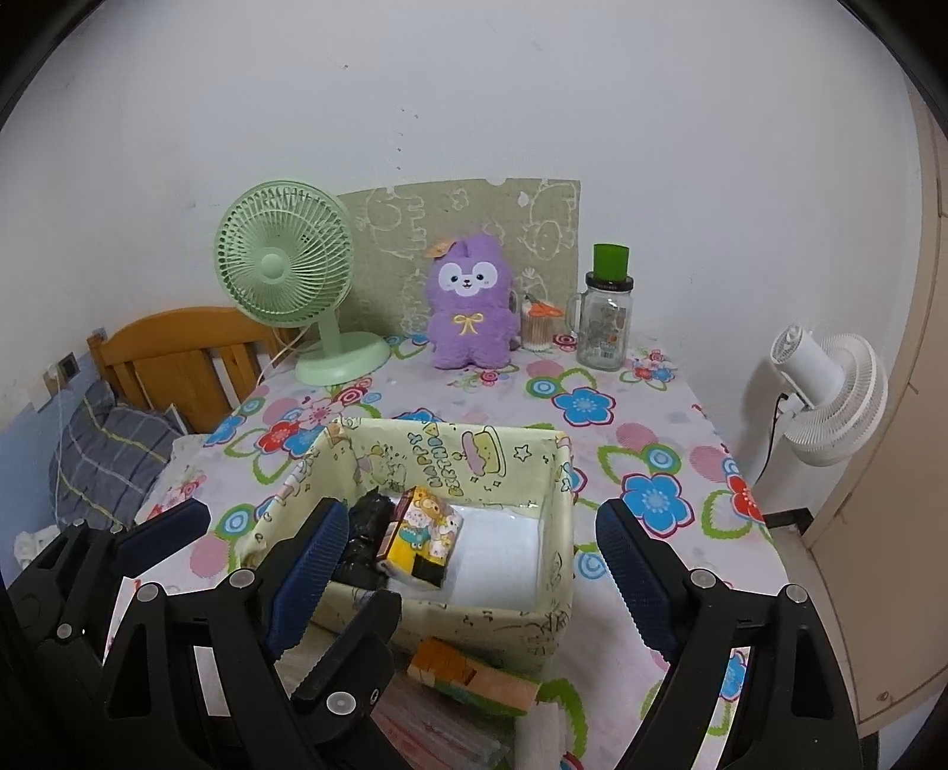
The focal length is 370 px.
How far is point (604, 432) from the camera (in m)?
0.424
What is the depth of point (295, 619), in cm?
7.1
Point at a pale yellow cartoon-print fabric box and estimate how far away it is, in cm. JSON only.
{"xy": [485, 466], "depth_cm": 29.6}
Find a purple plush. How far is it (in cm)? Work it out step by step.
Location: (472, 327)
Endpoints: (430, 302), (509, 300)
Apparent span = sqrt((509 - 430)**2 + (302 - 300)**2) = 79 px
Physical span ~ 12.6 cm
Depth = focal length * physical span / apparent span = 370 * 12.6 / 79 = 59.0 cm
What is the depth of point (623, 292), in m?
0.476
